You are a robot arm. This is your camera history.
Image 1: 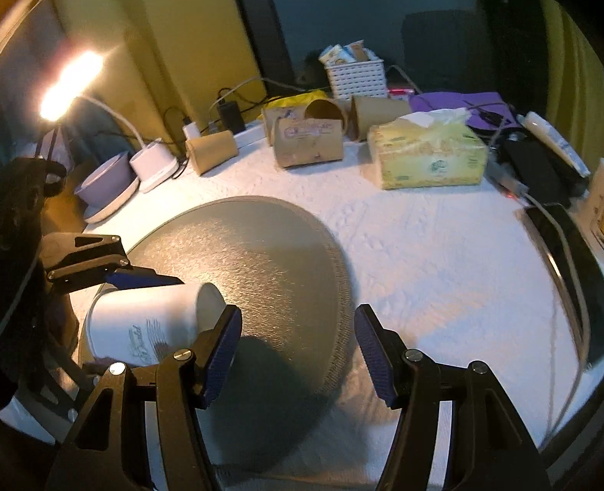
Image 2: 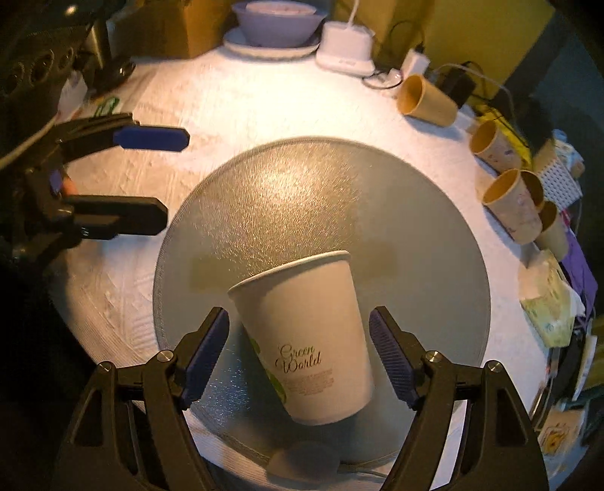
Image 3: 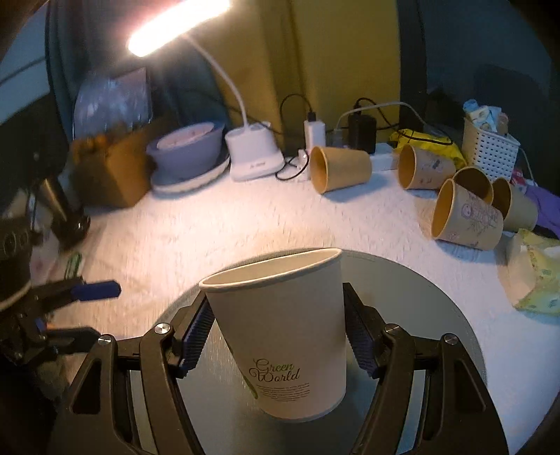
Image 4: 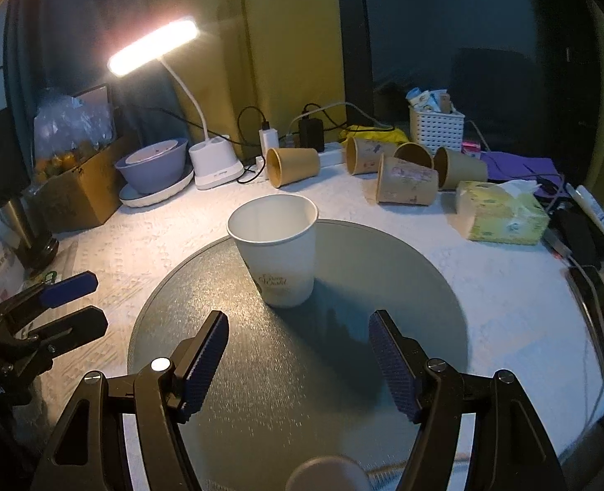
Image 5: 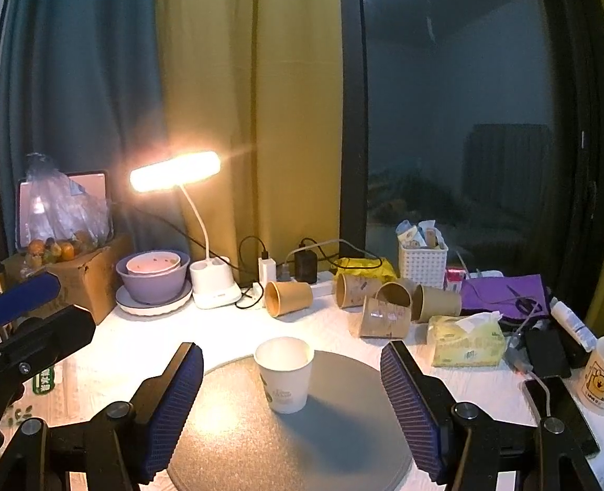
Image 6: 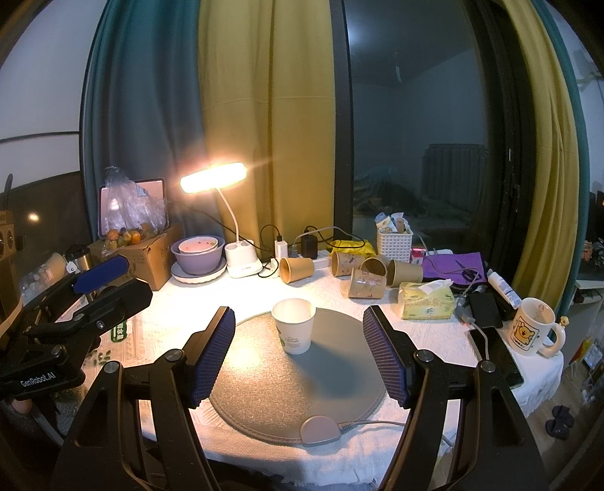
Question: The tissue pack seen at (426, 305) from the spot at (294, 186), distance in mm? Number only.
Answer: 461

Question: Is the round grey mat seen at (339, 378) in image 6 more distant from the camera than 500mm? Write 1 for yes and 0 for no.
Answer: 0

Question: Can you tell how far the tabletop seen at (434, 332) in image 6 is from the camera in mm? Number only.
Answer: 385

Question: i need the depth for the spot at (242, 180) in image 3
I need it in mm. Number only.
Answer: 372

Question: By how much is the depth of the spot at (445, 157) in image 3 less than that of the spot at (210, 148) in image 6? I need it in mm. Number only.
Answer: 316

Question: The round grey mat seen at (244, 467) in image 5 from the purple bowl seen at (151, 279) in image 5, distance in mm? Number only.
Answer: 414

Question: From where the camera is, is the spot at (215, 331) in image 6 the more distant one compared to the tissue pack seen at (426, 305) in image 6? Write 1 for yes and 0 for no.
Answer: 0

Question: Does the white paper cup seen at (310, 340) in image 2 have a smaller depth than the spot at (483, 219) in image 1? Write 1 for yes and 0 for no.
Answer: 1

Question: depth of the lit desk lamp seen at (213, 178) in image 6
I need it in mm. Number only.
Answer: 486

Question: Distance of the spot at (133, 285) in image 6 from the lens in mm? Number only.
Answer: 106

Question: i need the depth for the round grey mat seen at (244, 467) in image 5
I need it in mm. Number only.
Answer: 284

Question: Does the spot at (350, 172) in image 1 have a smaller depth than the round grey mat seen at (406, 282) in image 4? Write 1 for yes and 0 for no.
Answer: 0

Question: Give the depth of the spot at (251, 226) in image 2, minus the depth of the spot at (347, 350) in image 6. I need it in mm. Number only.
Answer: -194

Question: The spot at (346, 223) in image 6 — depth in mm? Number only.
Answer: 745

